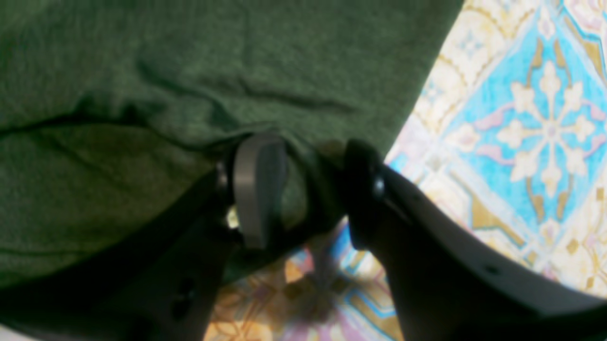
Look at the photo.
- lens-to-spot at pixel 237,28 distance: 0.10 m
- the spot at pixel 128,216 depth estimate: 0.09 m
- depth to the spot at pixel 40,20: 0.09 m
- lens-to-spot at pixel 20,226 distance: 0.09 m
